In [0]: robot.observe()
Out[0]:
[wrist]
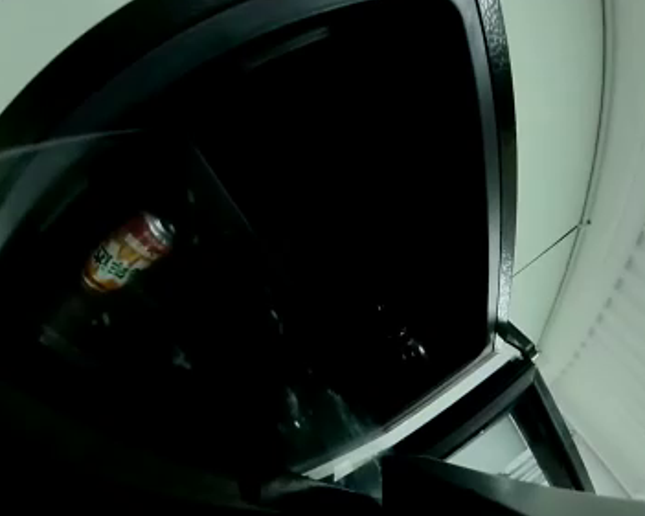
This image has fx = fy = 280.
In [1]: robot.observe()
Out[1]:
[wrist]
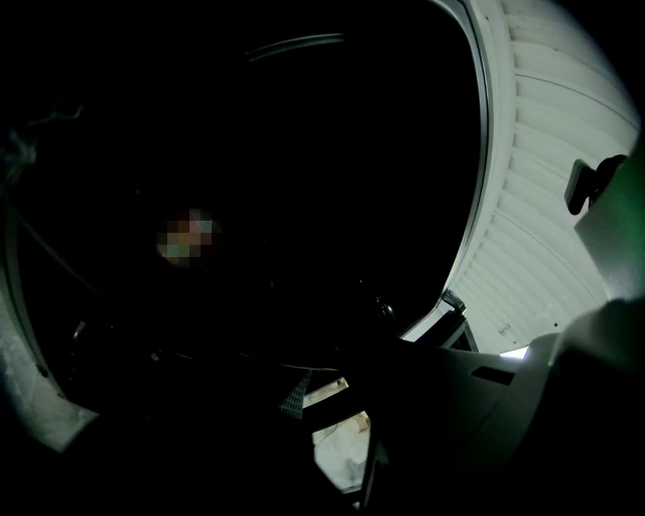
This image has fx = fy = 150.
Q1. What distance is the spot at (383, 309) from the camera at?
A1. 222 mm

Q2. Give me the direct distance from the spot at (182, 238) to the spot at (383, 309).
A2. 330 mm

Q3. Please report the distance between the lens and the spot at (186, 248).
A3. 194 mm

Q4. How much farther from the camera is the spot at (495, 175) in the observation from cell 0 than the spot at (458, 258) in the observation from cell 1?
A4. 33 mm

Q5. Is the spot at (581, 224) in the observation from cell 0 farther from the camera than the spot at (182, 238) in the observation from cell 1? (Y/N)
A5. Y

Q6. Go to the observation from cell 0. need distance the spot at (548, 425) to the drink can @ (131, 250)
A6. 498 mm

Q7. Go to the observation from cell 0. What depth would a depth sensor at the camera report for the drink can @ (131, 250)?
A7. 279 mm

